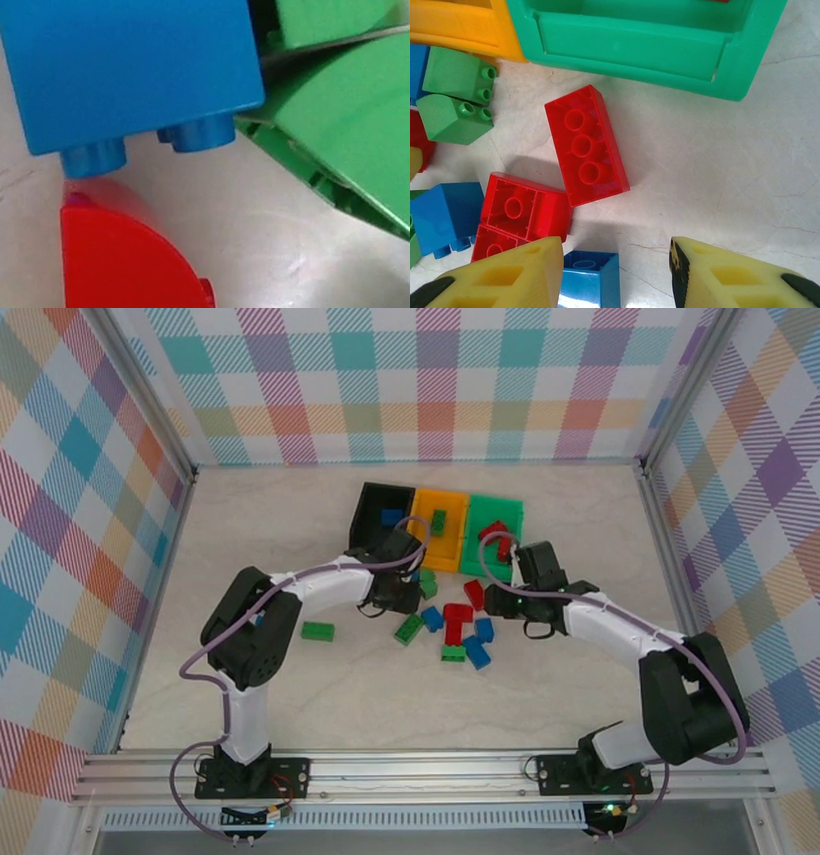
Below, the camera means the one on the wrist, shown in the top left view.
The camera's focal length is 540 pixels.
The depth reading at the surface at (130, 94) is 7 cm.
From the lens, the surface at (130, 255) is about 7 cm away.
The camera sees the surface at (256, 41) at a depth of 8 cm.
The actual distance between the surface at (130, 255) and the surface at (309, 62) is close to 4 cm.
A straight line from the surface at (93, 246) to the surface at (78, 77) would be 2 cm long.
